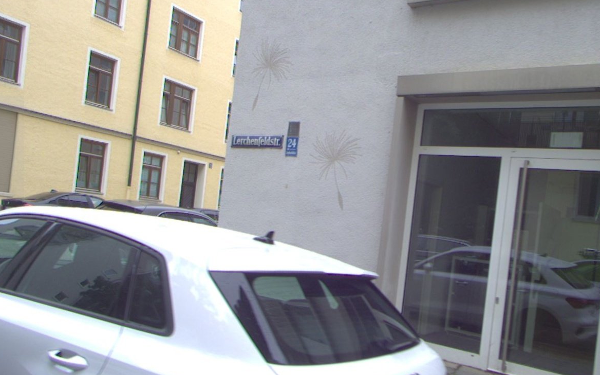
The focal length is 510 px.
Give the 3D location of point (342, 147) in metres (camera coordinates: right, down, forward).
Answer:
(0.54, -0.47, 6.23)

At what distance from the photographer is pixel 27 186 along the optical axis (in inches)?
752

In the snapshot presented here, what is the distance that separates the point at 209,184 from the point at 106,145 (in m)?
5.72

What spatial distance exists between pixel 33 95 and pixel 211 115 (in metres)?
8.39

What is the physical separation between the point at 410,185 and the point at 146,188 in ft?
62.9

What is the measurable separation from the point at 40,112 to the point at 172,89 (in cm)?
617

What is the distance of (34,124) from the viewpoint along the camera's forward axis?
758 inches

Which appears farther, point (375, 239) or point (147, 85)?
point (147, 85)

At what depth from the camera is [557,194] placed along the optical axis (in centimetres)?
1688

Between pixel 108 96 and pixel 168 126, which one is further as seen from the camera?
pixel 168 126

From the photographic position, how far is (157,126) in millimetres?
23356

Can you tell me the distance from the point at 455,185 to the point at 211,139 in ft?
65.4

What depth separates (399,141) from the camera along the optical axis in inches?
223

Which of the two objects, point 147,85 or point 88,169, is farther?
point 147,85

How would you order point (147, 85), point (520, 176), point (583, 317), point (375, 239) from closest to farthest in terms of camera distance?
point (520, 176), point (375, 239), point (583, 317), point (147, 85)

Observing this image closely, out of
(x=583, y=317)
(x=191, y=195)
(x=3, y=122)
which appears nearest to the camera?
(x=583, y=317)

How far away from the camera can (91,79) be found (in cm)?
2456

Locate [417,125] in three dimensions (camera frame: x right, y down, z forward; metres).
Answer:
(1.40, -0.71, 5.94)

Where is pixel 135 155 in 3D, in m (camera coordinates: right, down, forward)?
(-6.98, -1.27, 22.56)

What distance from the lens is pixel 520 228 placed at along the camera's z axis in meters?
4.92

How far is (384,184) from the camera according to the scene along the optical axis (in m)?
5.84

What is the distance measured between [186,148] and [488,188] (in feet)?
60.5

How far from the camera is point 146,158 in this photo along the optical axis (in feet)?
76.4
